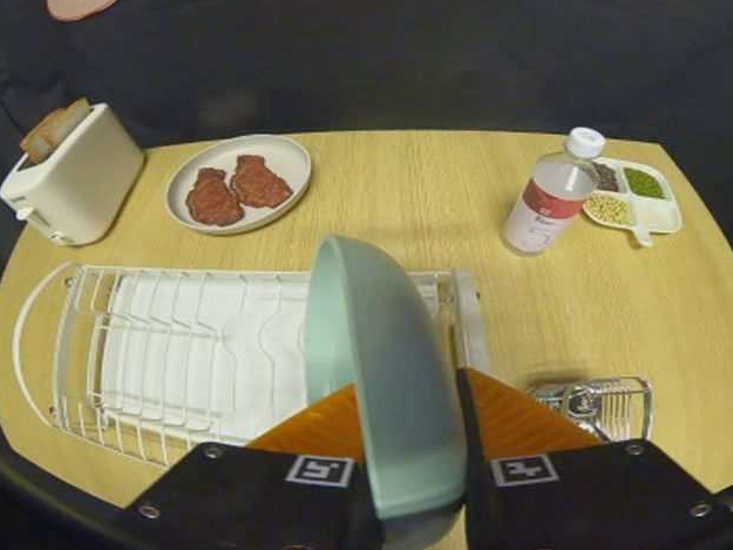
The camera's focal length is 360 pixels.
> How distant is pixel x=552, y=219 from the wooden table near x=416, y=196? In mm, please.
roughly 167 mm
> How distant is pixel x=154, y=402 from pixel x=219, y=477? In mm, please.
roughly 306 mm
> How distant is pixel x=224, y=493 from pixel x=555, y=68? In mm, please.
roughly 567 mm
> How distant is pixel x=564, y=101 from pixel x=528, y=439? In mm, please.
roughly 537 mm
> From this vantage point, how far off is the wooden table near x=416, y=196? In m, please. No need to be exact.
roughly 0.43 m
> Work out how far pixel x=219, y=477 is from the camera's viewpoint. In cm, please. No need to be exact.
roughly 7 cm
